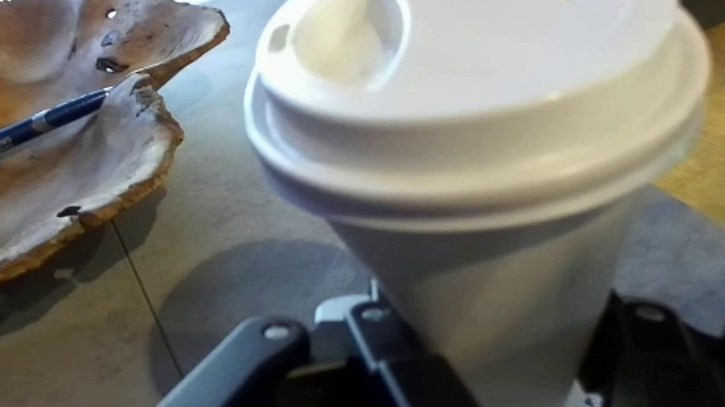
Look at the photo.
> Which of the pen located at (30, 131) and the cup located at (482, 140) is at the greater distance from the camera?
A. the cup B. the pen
B. the pen
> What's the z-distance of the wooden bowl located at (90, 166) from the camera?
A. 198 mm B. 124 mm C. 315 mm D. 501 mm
C. 315 mm
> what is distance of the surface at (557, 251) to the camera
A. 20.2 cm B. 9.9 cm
B. 9.9 cm
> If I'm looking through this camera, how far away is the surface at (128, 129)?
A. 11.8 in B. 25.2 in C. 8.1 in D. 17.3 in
A. 11.8 in
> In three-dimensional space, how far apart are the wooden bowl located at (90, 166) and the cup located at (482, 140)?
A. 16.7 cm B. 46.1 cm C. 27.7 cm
C. 27.7 cm
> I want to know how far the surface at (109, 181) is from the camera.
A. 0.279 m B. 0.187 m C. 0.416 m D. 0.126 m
A. 0.279 m
